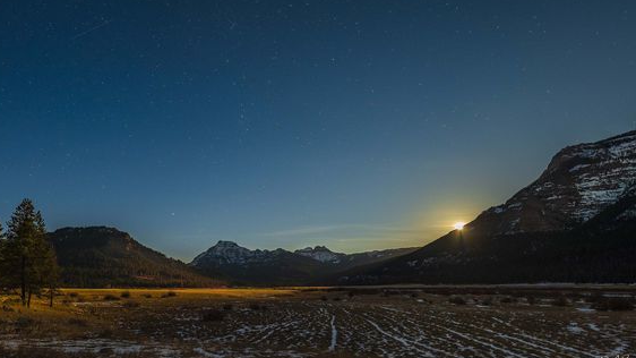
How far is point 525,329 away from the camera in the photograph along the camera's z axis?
27.2 metres

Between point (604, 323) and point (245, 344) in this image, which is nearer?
point (245, 344)

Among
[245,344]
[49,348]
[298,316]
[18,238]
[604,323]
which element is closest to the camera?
[49,348]

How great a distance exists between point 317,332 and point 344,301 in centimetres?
4055

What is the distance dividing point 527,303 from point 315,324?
104ft

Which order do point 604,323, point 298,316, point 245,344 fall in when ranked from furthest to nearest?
point 298,316 → point 604,323 → point 245,344

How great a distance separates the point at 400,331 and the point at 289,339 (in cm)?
762

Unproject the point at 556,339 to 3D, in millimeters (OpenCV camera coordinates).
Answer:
(12836, 8641, 22777)

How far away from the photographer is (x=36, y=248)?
52383mm

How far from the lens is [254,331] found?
30.2 m

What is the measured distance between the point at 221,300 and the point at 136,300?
45.6ft

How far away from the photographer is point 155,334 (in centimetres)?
2901

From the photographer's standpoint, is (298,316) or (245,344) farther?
(298,316)

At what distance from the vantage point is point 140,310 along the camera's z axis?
4933 centimetres

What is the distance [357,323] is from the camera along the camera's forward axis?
3347cm

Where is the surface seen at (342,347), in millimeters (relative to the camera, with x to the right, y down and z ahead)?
(1279, 8827, 22213)

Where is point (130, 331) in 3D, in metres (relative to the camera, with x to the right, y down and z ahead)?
(-13.45, 10.96, 30.51)

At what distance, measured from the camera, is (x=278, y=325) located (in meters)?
33.4

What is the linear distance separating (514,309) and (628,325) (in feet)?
51.1

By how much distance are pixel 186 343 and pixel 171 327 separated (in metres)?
11.0

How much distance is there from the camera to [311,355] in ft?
60.1

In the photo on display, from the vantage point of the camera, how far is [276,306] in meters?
57.0

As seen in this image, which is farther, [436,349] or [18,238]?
[18,238]
